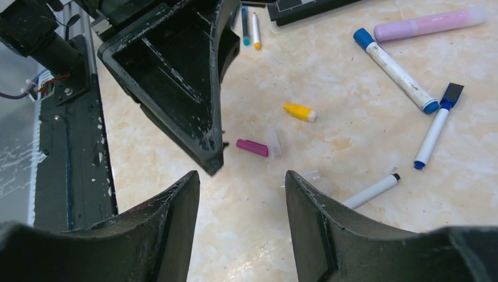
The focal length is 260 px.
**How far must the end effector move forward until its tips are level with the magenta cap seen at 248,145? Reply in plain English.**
The magenta cap seen at 248,145 is 0.112 metres ahead.

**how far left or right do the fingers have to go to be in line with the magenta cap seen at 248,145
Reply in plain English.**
Around 0.003 metres right.

